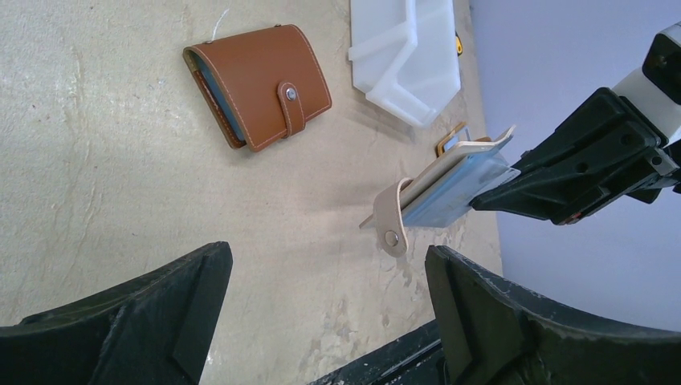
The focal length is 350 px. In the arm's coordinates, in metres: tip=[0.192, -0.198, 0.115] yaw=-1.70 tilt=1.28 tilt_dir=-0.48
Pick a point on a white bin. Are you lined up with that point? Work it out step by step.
White bin: at (403, 56)
Spot straight below the gripper: (200, 264)
Error right in the picture: about 0.136 m
Error up in the picture: about 0.196 m
Picture right, in the arm's axes = (cos(yaw), sin(yaw)) = (cos(-1.70), sin(-1.70)) = (-0.129, -0.992)
Picture up, in the arm's axes = (-sin(yaw), cos(yaw)) = (0.992, -0.129)
Move = error right * picture right + error up * picture up = 0.136 * (-0.129, -0.992) + 0.196 * (0.992, -0.129) = (0.177, -0.160) m
New position = tip + move = (0.192, -0.198) + (0.177, -0.160) = (0.369, -0.358) m
Distance to move = sqrt(0.177^2 + (-0.160)^2) = 0.239 m
Lined up (within 0.02 m)? 0.239 >= 0.02, so no
